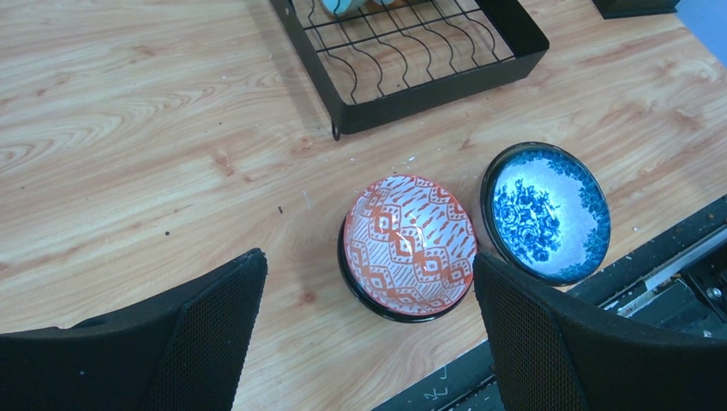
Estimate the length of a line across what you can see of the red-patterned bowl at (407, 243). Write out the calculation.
True span ≈ 12.2 cm
Edges: (397, 320), (416, 176)
Apparent span = √((416 − 397)² + (320 − 176)²) = 145 px
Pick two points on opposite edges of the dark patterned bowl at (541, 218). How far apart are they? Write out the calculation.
True span ≈ 12.7 cm
Edges: (484, 177), (607, 245)
Apparent span = √((607 − 484)² + (245 − 177)²) = 141 px
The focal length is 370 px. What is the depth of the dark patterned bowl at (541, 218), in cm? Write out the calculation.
Distance from the camera = focal length × true span / apparent span = 370 × 12.7 / 141 = 33.3 cm
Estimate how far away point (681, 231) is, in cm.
46.5
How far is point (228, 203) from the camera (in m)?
0.380
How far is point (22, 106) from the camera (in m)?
0.383
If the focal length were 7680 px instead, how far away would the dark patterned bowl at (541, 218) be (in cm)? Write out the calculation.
Distance from the camera = focal length × true span / apparent span = 7680 × 12.7 / 141 = 691.7 cm
